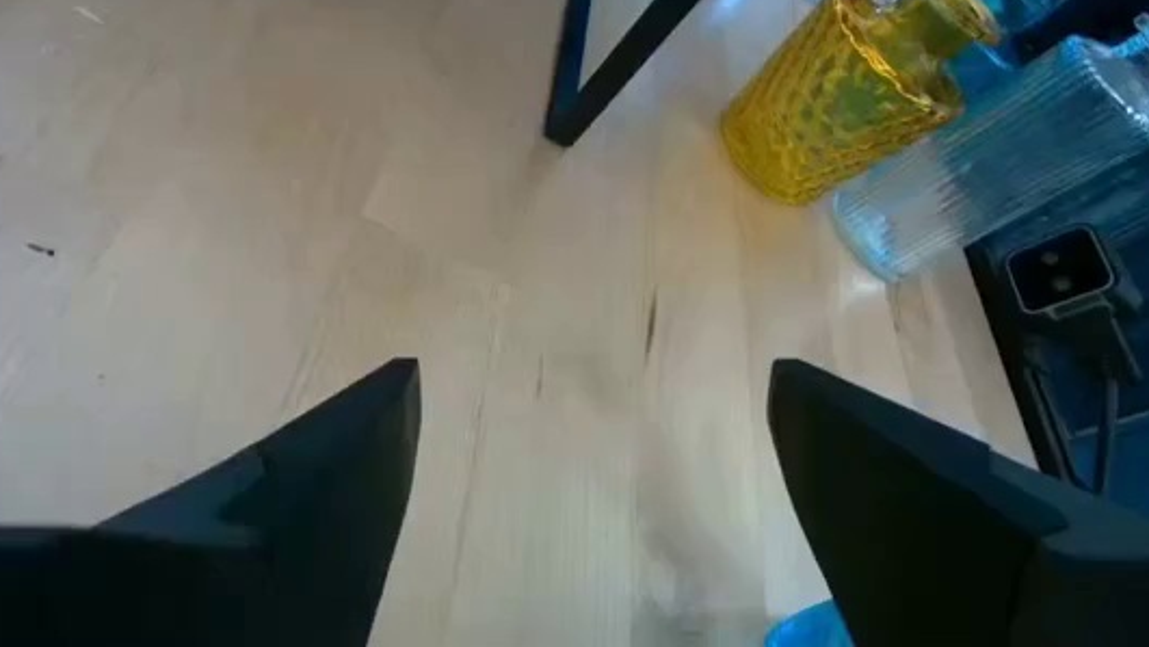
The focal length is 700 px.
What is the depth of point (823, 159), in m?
0.291
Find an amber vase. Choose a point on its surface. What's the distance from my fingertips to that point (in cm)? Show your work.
Where the fingertips would meet: at (592, 388), depth ~ 11.0 cm
Amber vase: at (851, 94), depth ~ 27.1 cm
Forward = object depth - fingertip depth = 27.1 - 11.0 = 16.1 cm
Right of the fingertips ~ 11.6 cm
Down from the fingertips ~ -8.6 cm
Total distance = sqrt(forward**2 + right**2 + down**2) = sqrt(16.1**2 + 11.6**2 + (-8.6)**2) = 21.6 cm
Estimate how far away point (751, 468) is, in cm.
21.7
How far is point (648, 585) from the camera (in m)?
0.176
